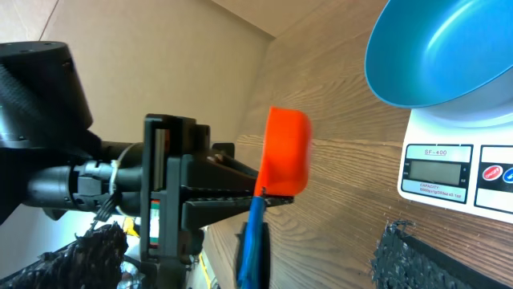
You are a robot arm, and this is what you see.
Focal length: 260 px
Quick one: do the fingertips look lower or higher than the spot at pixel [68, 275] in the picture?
higher
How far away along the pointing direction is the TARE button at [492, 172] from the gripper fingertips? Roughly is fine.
roughly 12 cm
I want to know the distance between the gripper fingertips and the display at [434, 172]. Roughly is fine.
roughly 26 cm
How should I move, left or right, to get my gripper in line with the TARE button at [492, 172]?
right
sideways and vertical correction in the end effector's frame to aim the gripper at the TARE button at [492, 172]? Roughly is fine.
right 21 cm, down 5 cm
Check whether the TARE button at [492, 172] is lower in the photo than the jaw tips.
no
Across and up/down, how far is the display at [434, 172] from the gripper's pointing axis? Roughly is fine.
right 19 cm, down 7 cm
